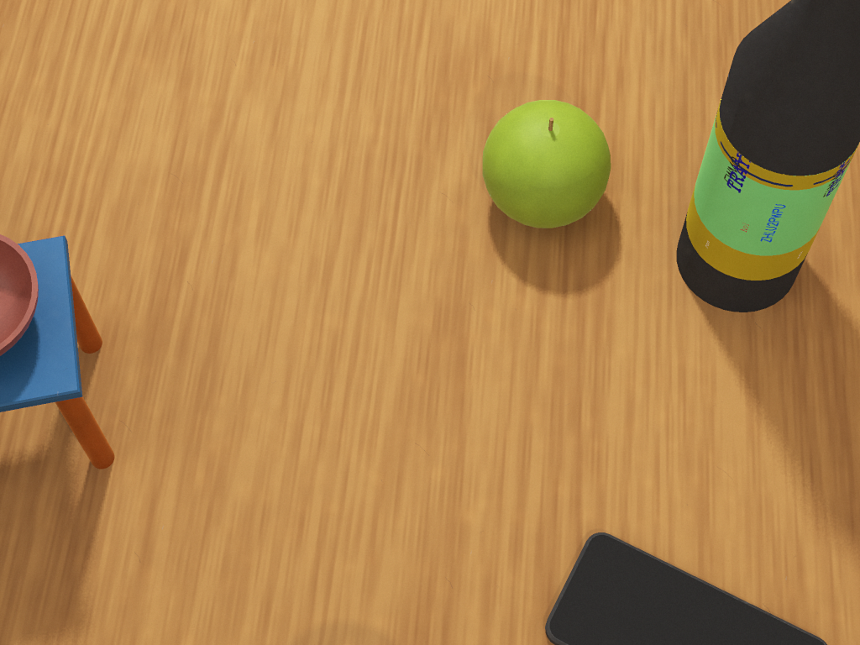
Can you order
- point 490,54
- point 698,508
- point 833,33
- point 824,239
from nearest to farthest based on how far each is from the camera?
1. point 833,33
2. point 698,508
3. point 824,239
4. point 490,54

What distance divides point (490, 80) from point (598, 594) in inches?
14.34

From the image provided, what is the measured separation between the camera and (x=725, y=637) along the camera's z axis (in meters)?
0.738

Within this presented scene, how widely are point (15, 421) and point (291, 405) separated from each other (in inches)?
6.47

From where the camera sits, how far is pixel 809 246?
796mm

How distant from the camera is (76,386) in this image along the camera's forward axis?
0.700 m

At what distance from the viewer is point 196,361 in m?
0.827

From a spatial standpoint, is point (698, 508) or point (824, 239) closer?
point (698, 508)

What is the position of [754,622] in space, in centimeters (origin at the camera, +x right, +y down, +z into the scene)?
(17.7, 16.4, 74.1)

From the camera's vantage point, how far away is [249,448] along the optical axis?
0.800m

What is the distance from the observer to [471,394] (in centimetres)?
81.5

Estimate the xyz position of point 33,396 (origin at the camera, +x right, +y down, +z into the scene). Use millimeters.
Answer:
(-204, 38, 697)

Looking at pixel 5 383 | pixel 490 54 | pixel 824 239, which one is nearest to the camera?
pixel 5 383

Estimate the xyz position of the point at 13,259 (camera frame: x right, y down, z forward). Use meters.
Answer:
(-0.220, -0.033, 0.716)

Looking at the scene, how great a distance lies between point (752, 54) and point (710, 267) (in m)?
0.167

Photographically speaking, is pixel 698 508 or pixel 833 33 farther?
pixel 698 508

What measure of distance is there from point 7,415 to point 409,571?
259 millimetres

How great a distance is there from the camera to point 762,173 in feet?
2.340

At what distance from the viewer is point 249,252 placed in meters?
0.863

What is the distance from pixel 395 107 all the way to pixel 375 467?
0.259 m

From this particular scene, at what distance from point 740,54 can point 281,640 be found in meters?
0.397

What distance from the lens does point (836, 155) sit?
0.698m
